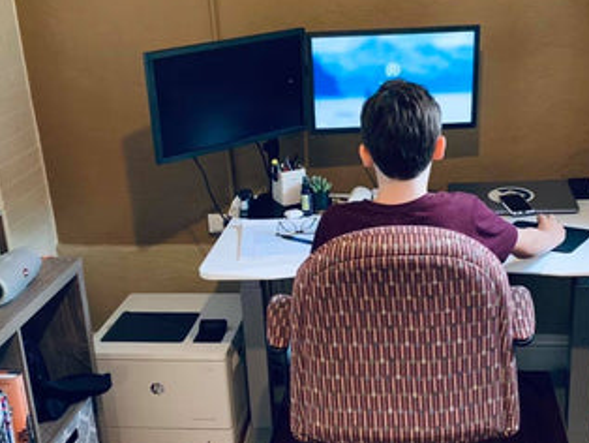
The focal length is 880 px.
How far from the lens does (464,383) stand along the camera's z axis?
1.84m

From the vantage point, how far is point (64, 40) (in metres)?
3.22

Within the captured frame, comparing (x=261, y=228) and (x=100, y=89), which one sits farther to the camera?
(x=100, y=89)

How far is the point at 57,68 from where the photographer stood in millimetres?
3253

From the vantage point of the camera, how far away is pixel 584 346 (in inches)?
103

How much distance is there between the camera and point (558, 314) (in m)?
3.28

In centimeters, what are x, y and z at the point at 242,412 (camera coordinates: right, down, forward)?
(-18, 65, 299)

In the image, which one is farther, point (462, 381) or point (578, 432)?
point (578, 432)

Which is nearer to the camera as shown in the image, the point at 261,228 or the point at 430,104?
the point at 430,104

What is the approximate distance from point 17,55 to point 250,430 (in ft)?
5.08

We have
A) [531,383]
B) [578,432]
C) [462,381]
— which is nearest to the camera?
[462,381]

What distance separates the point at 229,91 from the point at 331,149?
1.87 feet

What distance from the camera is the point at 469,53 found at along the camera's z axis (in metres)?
2.85

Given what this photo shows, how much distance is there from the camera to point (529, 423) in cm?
297

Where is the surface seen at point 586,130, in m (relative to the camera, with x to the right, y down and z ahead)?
(1.02, -0.32, 3.06)

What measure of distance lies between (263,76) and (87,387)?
43.6 inches

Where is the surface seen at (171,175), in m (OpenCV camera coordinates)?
(-0.46, -0.17, 3.34)

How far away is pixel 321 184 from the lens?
9.51ft

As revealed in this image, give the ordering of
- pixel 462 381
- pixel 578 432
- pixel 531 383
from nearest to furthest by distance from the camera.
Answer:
pixel 462 381
pixel 578 432
pixel 531 383

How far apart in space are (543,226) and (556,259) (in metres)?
0.12

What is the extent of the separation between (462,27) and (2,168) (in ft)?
5.23

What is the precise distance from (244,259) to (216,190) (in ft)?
2.88

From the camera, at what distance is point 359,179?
127 inches
